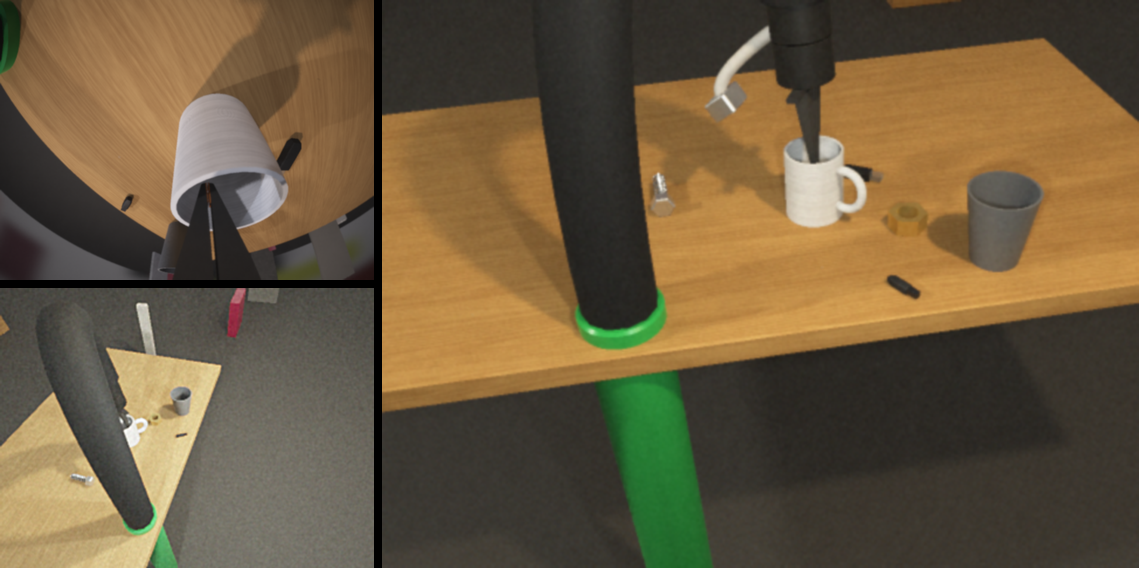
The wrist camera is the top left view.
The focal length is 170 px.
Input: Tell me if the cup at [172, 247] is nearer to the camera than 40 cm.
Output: Yes
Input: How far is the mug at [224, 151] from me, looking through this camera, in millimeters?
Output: 77
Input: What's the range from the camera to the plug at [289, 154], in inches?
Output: 6.1
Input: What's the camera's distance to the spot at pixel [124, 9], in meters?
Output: 0.092
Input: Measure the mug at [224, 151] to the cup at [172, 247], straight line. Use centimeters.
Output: 22.0
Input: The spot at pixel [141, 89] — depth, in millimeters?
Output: 132
